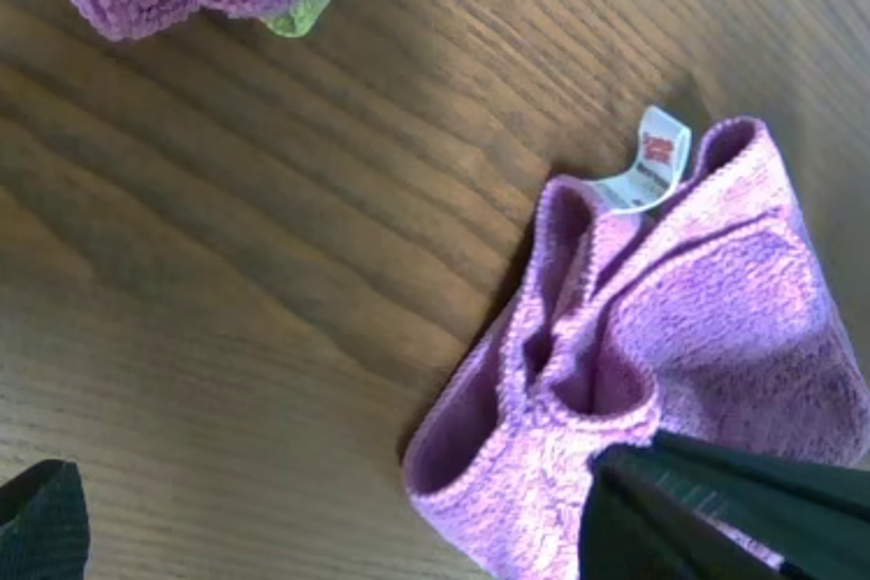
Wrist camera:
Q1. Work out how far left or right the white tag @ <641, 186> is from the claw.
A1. 0.098 metres to the right

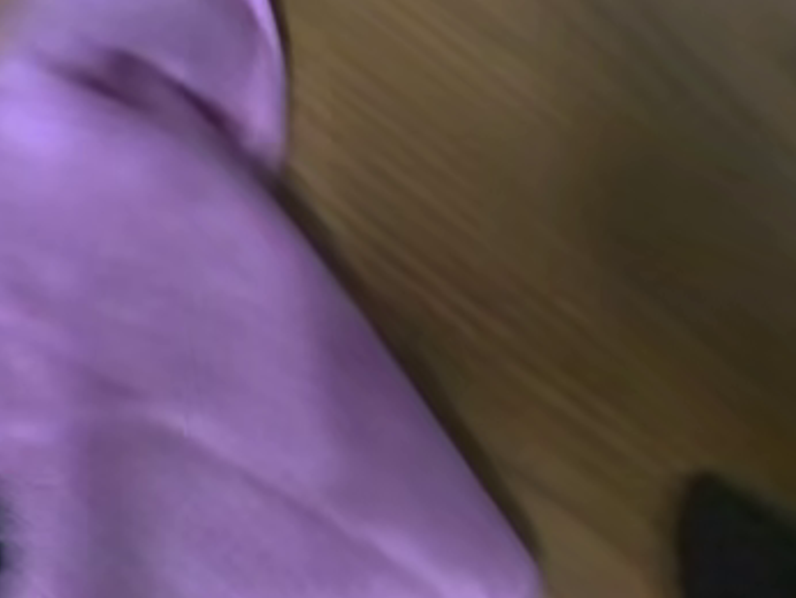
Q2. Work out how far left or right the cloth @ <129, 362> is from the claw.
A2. 0.060 metres to the left

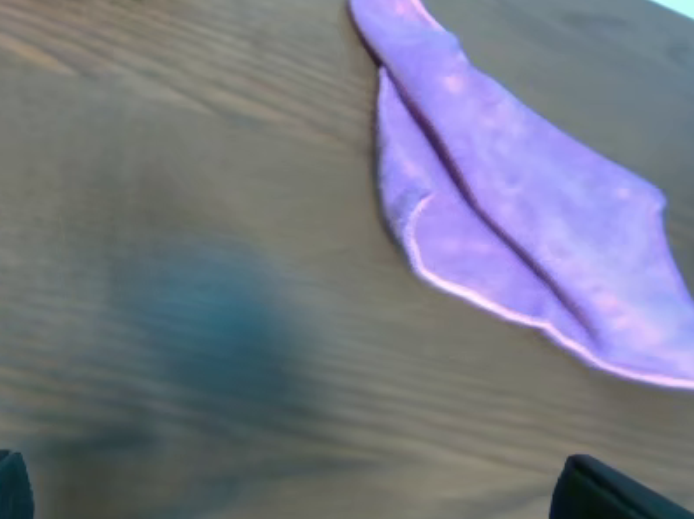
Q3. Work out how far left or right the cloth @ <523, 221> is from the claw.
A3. 0.138 metres to the right

